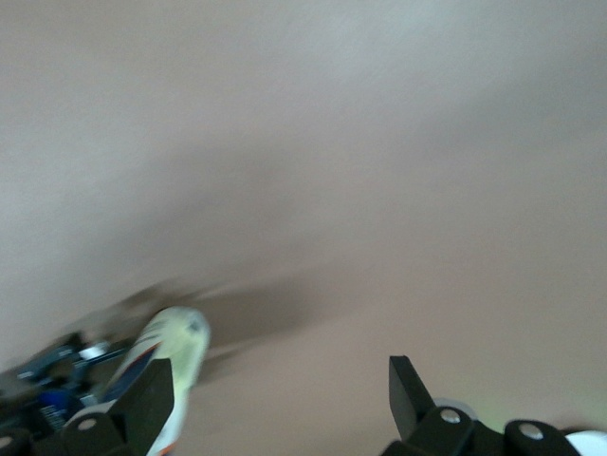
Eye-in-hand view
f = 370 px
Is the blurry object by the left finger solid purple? No, it is mostly whitish, with dark blue and orange markings.
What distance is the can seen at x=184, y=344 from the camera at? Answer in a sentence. The can seen at x=184, y=344 has a depth from the camera of 15.6 inches.
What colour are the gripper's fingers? The gripper's fingers are black.
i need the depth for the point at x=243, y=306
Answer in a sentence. The camera depth at the point at x=243, y=306 is 18.1 inches.
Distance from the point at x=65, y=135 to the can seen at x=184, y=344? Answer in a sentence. Measured point to point, the can seen at x=184, y=344 and the point at x=65, y=135 are 10.0 inches apart.
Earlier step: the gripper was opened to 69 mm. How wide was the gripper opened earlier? 69 mm
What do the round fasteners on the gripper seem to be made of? They seem to be made of metal.
